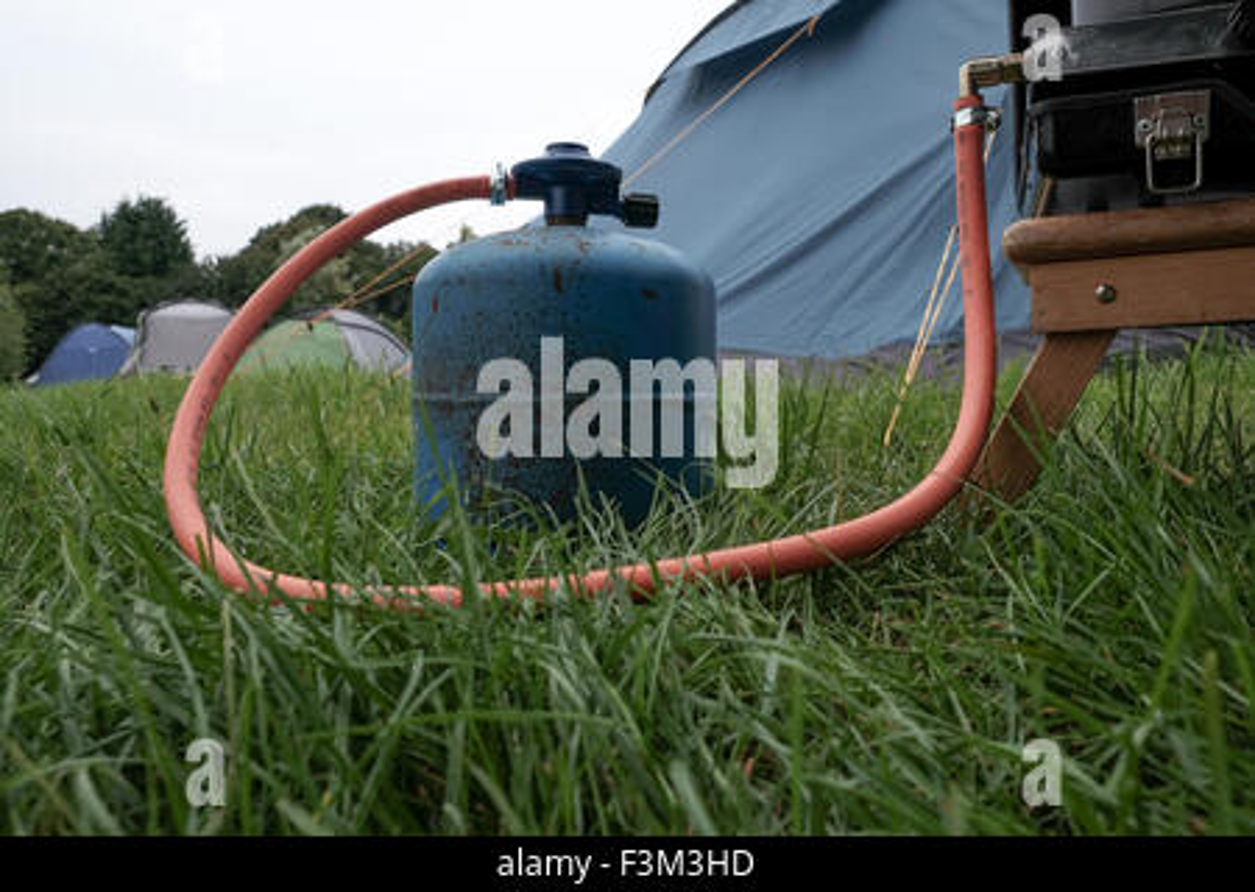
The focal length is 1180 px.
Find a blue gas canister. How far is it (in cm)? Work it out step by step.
Pixel: (564, 355)
Endpoints: (534, 503), (603, 163)
Apparent span = sqrt((603 - 534)^2 + (503 - 163)^2) = 347 px
Physical span ≈ 24.7 cm
Depth = focal length * physical span / apparent span = 1180 * 24.7 / 347 = 84.0 cm
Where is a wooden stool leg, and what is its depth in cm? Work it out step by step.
Pixel: (1038, 411)
Endpoints: (991, 489), (1089, 333)
Apparent span = sqrt((1089 - 991)^2 + (489 - 333)^2) = 184 px
Physical span ≈ 12.1 cm
Depth = focal length * physical span / apparent span = 1180 * 12.1 / 184 = 77.6 cm
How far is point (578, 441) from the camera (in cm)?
83.4
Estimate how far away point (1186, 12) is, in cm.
67.3
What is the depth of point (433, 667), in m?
0.600
